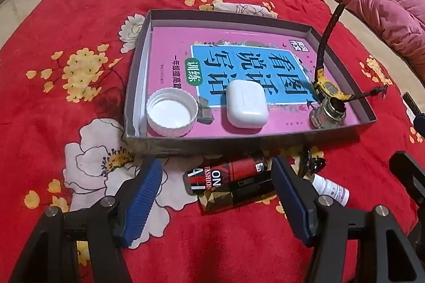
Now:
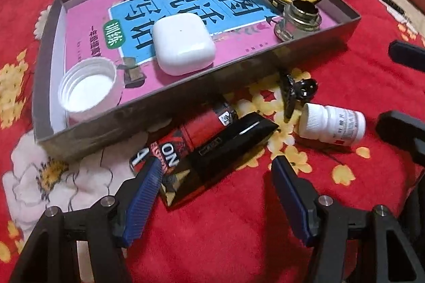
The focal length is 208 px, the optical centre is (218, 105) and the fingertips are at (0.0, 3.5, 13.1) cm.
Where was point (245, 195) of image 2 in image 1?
[257, 221]
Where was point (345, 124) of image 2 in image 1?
[335, 195]
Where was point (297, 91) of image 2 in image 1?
[311, 164]
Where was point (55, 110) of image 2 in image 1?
[136, 114]
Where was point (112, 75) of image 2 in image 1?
[191, 110]
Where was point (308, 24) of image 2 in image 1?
[335, 119]
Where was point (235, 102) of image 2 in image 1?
[268, 158]
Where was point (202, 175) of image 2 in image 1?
[234, 199]
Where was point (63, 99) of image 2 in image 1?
[149, 110]
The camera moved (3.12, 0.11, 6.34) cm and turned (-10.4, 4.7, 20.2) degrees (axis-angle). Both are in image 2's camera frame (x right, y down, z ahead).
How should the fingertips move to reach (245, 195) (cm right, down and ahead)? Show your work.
Match in image 1: (257, 221)
Lens distortion: too large to triangulate
Depth by eye ≈ 12.0 cm
Right of the camera ≈ 1.7 cm
Down from the camera ≈ 5.6 cm
From the fingertips = (right, down, depth) − fingertips = (1.7, 5.6, 12.0) − (0.0, 3.5, 13.1) = (1.7, 2.1, -1.1) cm
Between the fingers? maybe
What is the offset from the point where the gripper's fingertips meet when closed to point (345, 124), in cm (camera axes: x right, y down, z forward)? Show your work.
Match in image 1: (335, 195)
Lens distortion: too large to triangulate
Depth by eye ≈ 12.3 cm
Right of the camera ≈ 8.8 cm
Down from the camera ≈ 1.3 cm
From the fingertips = (right, down, depth) − fingertips = (8.8, 1.3, 12.3) − (0.0, 3.5, 13.1) = (8.8, -2.2, -0.8) cm
Between the fingers? no
